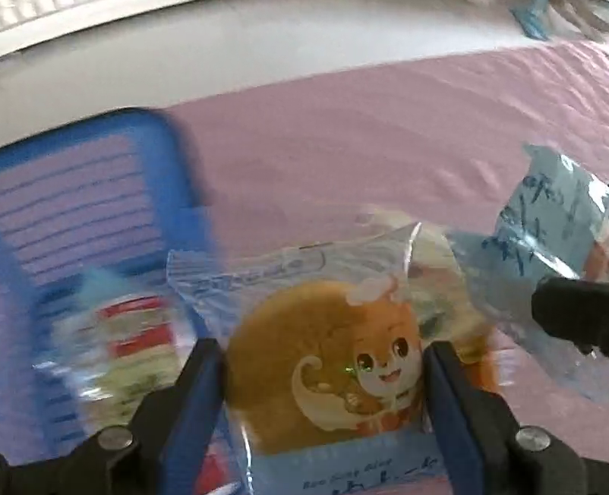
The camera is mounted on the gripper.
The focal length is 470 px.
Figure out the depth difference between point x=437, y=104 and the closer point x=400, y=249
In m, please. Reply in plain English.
From the camera, point x=437, y=104 is more distant than point x=400, y=249 by 0.33m.
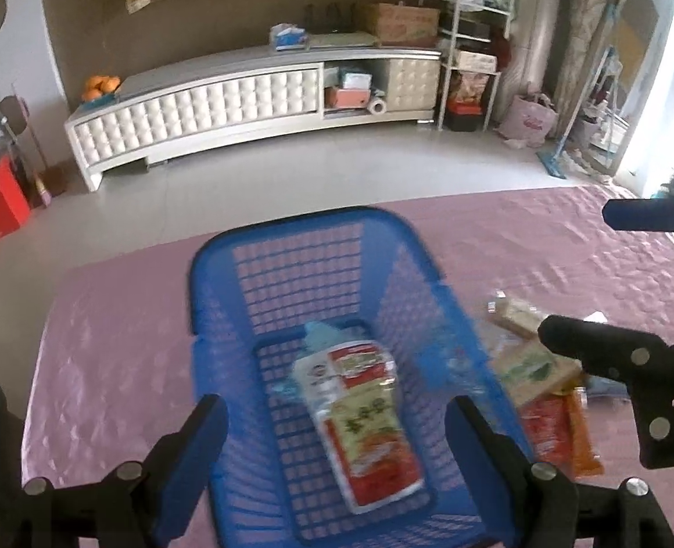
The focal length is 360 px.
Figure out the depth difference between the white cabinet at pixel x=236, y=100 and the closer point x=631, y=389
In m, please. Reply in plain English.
From the camera, the white cabinet at pixel x=236, y=100 is more distant than point x=631, y=389 by 1.20m.
